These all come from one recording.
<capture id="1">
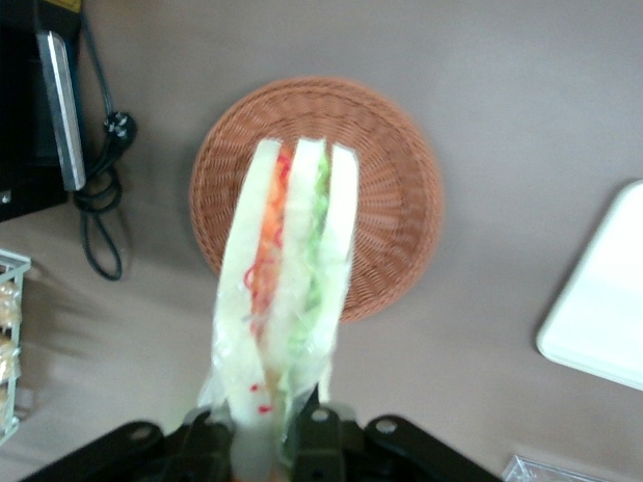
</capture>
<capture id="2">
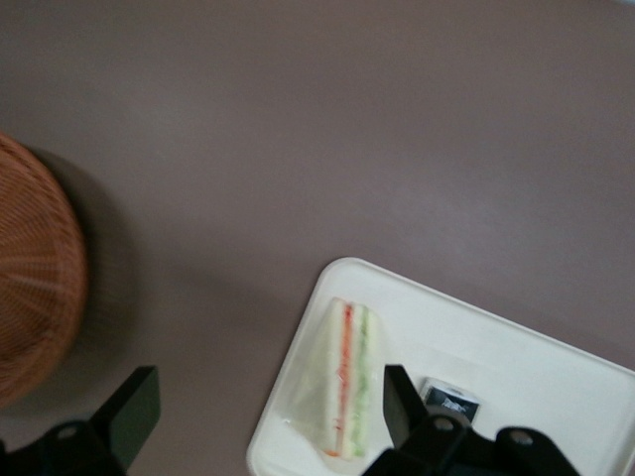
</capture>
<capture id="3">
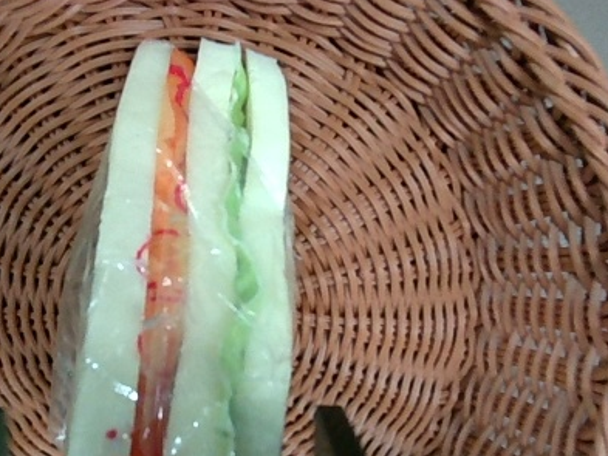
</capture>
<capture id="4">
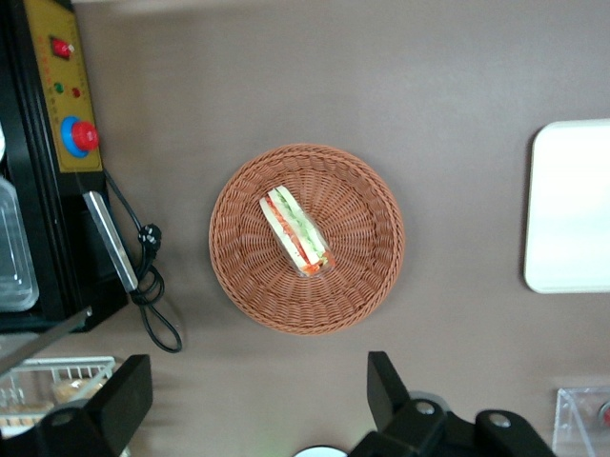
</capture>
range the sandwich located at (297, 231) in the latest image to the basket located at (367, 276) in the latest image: 151 mm
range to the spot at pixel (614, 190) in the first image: 479 mm
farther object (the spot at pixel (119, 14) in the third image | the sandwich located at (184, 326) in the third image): the spot at pixel (119, 14) in the third image
